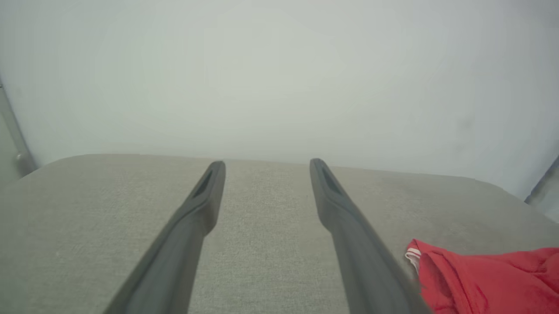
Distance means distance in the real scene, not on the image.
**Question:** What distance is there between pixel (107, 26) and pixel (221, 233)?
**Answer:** 57.5 cm

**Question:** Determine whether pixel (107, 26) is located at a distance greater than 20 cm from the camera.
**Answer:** Yep

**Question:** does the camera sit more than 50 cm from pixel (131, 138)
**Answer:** Yep

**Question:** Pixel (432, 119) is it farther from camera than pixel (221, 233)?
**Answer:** Yep

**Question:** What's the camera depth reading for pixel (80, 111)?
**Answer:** 58.9 cm

